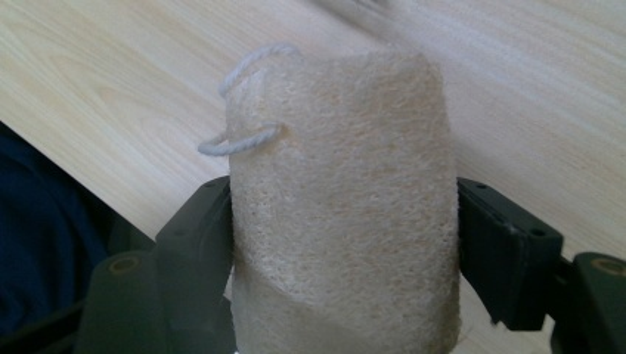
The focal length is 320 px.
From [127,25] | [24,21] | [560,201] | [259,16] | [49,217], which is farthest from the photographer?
[49,217]

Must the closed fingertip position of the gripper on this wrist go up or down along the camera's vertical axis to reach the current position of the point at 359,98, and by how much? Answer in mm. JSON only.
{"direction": "up", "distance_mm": 23}

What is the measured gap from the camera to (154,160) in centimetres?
20.8

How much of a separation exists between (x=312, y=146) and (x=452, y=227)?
39 mm

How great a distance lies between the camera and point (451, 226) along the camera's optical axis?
2.98 inches

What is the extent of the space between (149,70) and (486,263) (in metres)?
0.202

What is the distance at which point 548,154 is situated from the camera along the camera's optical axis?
14.3cm

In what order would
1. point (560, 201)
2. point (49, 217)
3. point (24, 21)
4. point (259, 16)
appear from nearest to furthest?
point (560, 201), point (259, 16), point (24, 21), point (49, 217)

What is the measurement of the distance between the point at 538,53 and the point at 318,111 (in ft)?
0.400

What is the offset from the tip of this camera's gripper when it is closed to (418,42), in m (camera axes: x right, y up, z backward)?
(0.040, 0.069, -0.036)

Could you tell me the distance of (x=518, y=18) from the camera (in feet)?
0.443

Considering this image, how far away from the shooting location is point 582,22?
0.130 meters

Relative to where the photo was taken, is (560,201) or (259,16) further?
(259,16)

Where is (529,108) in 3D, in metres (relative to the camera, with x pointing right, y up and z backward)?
(0.096, 0.030, -0.141)

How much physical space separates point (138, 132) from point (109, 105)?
2.7 centimetres

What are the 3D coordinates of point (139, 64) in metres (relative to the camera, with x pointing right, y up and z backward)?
(-0.106, 0.069, -0.195)

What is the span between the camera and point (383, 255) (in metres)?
0.072

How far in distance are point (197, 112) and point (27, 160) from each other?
25.2cm

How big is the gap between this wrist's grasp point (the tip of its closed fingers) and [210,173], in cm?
11.1

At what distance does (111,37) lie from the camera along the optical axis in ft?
0.645

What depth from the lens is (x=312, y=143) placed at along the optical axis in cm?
7.0

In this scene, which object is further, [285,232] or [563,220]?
[563,220]

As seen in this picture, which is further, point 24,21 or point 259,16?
point 24,21

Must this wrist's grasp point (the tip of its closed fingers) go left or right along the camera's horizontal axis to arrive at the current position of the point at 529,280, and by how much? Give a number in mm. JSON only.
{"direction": "right", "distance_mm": 37}

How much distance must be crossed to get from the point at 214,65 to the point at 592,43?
0.580 feet

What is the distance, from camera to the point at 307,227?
7.2cm

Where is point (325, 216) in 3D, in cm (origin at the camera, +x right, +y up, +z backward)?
(0.3, -0.9, -7.2)
